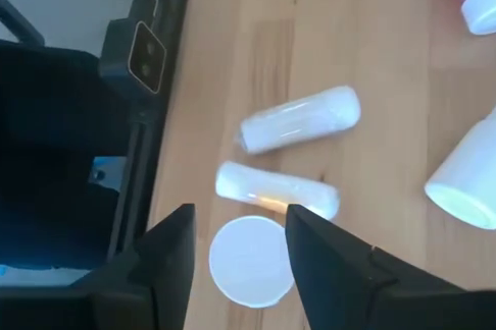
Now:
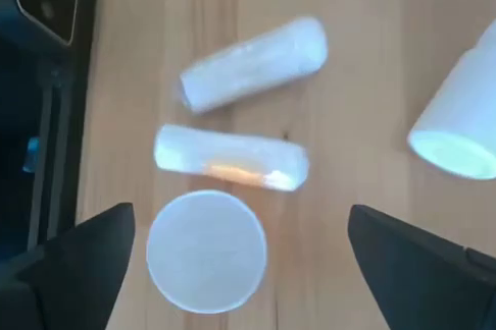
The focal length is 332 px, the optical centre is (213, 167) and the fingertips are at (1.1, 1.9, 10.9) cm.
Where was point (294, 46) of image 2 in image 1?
[330, 109]
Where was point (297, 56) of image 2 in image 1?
[333, 117]
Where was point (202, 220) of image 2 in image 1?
[252, 238]
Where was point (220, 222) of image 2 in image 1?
[265, 240]
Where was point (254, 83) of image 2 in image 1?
[298, 135]
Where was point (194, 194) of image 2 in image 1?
[245, 218]
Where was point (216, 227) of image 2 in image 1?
[262, 244]
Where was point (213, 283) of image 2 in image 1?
[255, 284]
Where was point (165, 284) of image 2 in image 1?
[221, 281]
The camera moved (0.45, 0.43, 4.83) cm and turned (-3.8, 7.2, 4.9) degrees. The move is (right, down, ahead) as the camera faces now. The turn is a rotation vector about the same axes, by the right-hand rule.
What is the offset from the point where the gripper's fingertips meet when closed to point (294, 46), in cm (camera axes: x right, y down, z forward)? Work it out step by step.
Same point in image 1: (330, 109)
Lens distortion: small
Corrected for the turn = (330, 109) rotated by (3.8, -7.2, -4.9) degrees = (280, 81)
Disparity in y = 81 - 46 = 35 px
Pixels from centre = 81 - 167 = -86 px
Depth = (focal length * move down - pixels from centre * move ahead) / disparity = (332 * 0.43 - (-86) * 4.83) / 35 = (142.76 - (-415.38)) / 35 = 558.14 / 35 = 15.9 cm
Right of the camera = (x - centre x) * depth / focal length = (294 - 213) * 15.9 / 332 = 3.9 cm
Down from the camera = (y - centre y) * depth / focal length = (46 - 167) * 15.9 / 332 = -5.8 cm
Offset = (right, down, depth) - fingertips = (3.9, -5.8, 15.9) - (1.1, 1.9, 10.9) = (2.8, -7.7, 5.0) cm
Between the fingers? no
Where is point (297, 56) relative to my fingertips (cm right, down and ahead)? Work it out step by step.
Same point in image 1: (333, 117)
Lens distortion: small
Corrected for the turn = (333, 117) rotated by (3.8, -7.2, -4.9) degrees = (283, 88)
Disparity in y = 88 - 56 = 32 px
Pixels from centre = 88 - 167 = -79 px
Depth = (focal length * move down - pixels from centre * move ahead) / disparity = (332 * 0.43 - (-79) * 4.83) / 32 = (142.76 - (-381.57)) / 32 = 524.33 / 32 = 16.4 cm
Right of the camera = (x - centre x) * depth / focal length = (297 - 213) * 16.4 / 332 = 4.1 cm
Down from the camera = (y - centre y) * depth / focal length = (56 - 167) * 16.4 / 332 = -5.5 cm
Offset = (right, down, depth) - fingertips = (4.1, -5.5, 16.4) - (1.1, 1.9, 10.9) = (3.0, -7.4, 5.5) cm
Between the fingers? no
